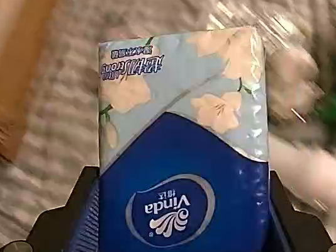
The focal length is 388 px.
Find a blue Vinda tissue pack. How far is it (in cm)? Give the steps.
Position in the image: (184, 153)
Edges: (99, 149), (268, 155)
Size in the image = sqrt((268 - 99)^2 + (155 - 149)^2) = 169 px
Physical size ≈ 4.8 cm
Distance from the camera = focal length * physical size / size in the image = 388 * 4.8 / 169 = 11.0 cm
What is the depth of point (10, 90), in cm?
35.2
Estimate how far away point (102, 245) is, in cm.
10.2
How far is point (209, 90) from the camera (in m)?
0.11
